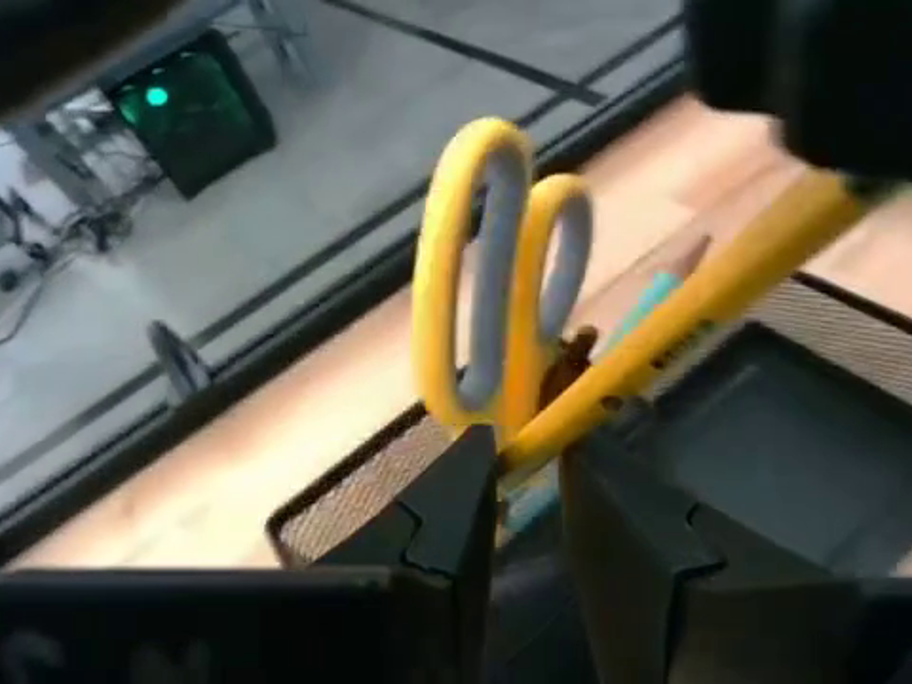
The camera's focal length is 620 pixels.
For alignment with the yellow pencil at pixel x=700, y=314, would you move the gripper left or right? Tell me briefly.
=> Relative to my fingers, the yellow pencil at pixel x=700, y=314 is on my right.
